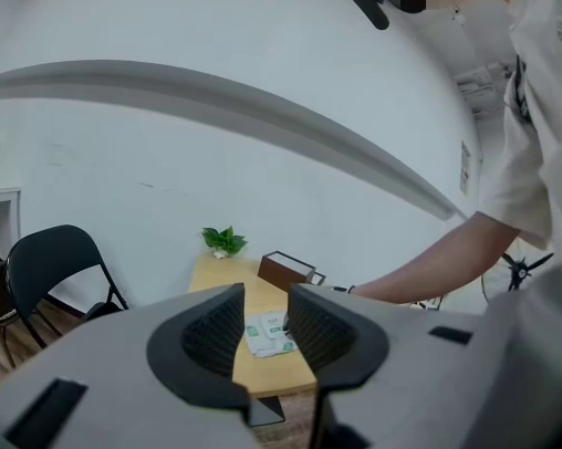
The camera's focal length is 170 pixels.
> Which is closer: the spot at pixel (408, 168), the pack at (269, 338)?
the pack at (269, 338)
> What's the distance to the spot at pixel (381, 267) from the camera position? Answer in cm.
roughly 125 cm
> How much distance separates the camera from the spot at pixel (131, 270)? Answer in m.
roughly 0.68 m
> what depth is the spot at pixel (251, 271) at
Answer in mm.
roughly 747 mm
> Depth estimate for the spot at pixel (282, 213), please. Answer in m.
roughly 0.87 m
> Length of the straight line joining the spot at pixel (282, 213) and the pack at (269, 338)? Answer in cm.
roughly 60 cm
